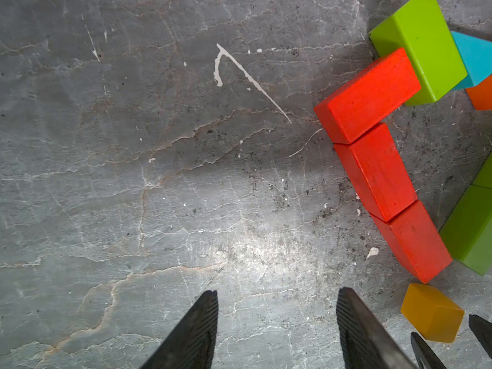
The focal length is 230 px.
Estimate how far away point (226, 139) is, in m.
0.16
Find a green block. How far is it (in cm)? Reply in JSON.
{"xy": [414, 30], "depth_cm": 14.1}
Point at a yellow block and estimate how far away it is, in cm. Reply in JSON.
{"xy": [430, 310], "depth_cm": 18.6}
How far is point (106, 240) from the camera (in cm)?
16.2
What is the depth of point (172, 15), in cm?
14.5
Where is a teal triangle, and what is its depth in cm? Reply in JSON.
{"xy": [484, 55], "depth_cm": 15.1}
